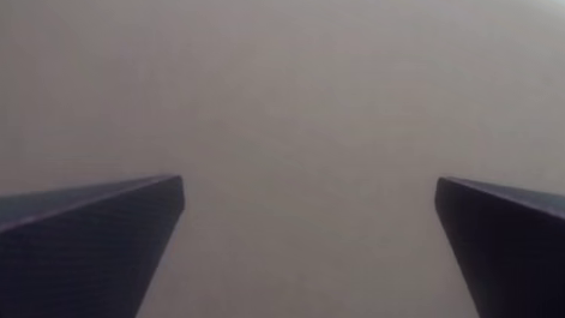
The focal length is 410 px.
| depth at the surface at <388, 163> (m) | 0.382 |
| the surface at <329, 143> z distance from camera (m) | 0.390 |
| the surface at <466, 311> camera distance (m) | 0.349 |
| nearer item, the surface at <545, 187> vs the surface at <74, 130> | surface at <545, 187> |
